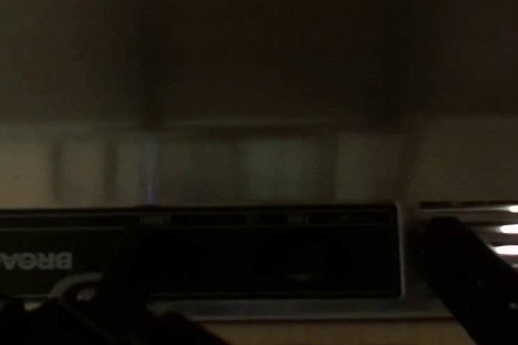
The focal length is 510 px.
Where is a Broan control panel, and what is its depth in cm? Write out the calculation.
Location: (210, 251)
Edges: (176, 207), (177, 299)
Span in pixels = sqrt((177 - 176)**2 + (299 - 207)**2) = 92 px
Actual span ~ 2.9 cm
Depth = focal length * actual span / span in pixels = 510 * 2.9 / 92 = 16.1 cm
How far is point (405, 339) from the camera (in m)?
0.162
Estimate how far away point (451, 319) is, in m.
0.162
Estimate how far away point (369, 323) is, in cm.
16.2
